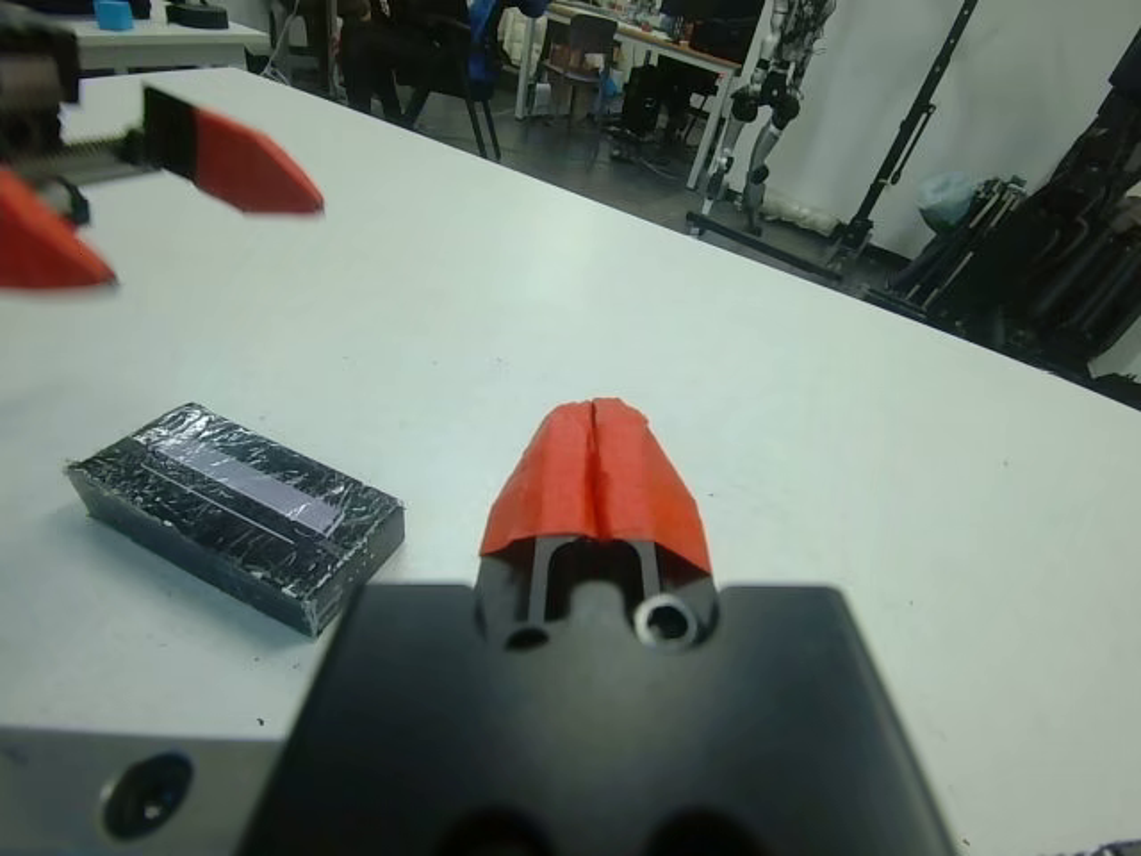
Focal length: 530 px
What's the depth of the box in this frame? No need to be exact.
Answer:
20 centimeters
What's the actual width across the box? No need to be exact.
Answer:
6 centimeters
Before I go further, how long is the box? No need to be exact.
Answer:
11 centimeters
